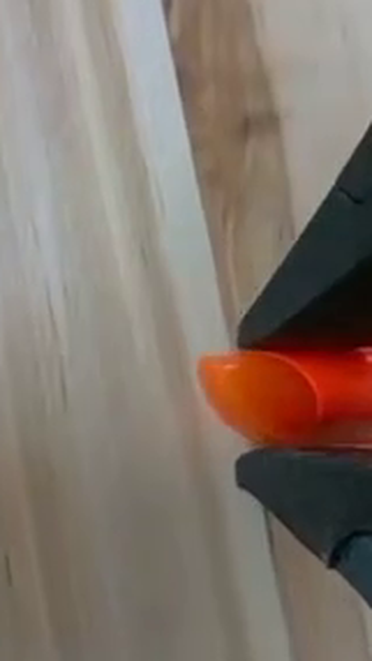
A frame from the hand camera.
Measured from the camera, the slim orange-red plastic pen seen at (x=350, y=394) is 0.11 m away.
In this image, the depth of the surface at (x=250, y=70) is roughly 0.15 m.
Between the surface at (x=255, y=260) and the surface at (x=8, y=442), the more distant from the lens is the surface at (x=255, y=260).
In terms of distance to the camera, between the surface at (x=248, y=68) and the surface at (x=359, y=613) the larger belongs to the surface at (x=248, y=68).
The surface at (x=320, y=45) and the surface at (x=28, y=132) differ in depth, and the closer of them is the surface at (x=28, y=132).
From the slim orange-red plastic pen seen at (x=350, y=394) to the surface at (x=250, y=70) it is 0.07 m.
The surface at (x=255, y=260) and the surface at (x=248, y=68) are 0.04 m apart.
